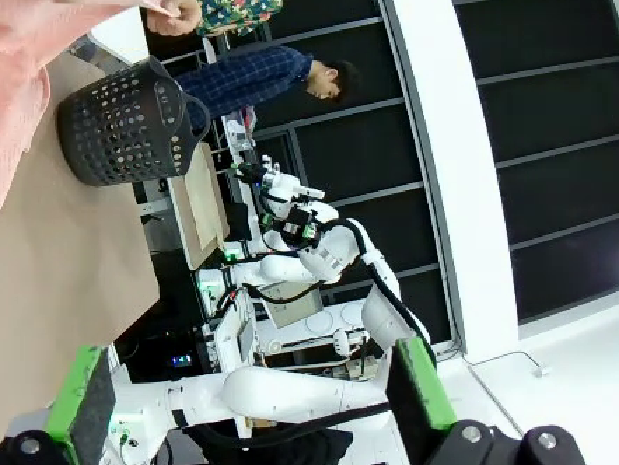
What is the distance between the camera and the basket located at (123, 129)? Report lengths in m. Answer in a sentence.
From where the picture was taken, the basket located at (123, 129) is about 0.82 m away.

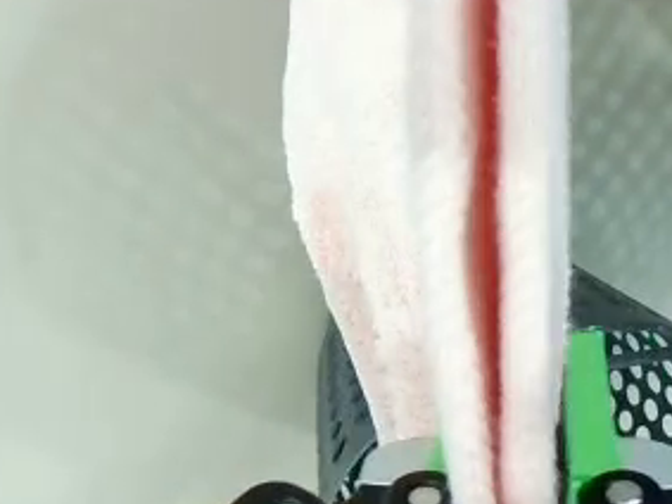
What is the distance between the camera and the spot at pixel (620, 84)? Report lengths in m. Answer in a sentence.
From where the picture was taken, the spot at pixel (620, 84) is about 0.53 m away.

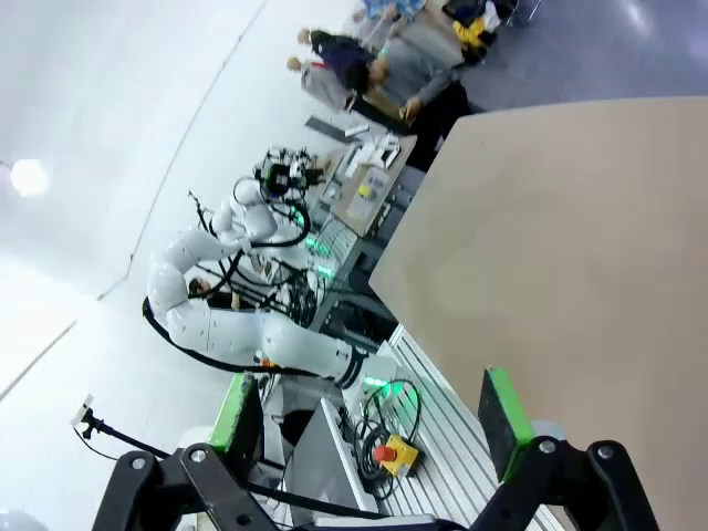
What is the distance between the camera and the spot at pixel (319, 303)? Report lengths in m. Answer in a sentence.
From where the picture was taken, the spot at pixel (319, 303) is about 2.03 m away.

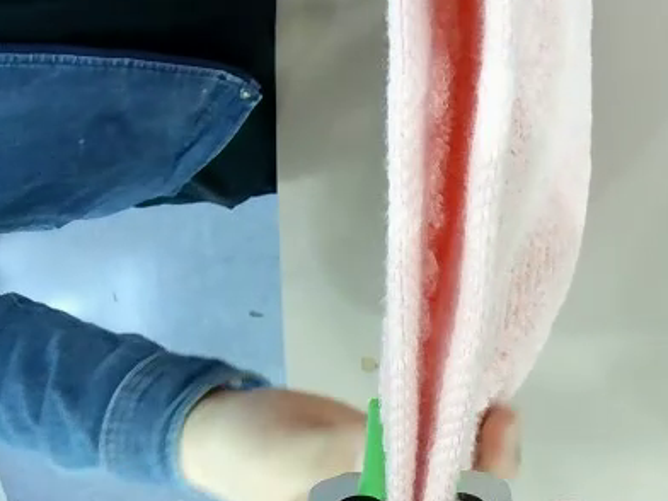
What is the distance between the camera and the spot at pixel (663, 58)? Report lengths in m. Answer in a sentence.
From where the picture was taken, the spot at pixel (663, 58) is about 0.42 m away.

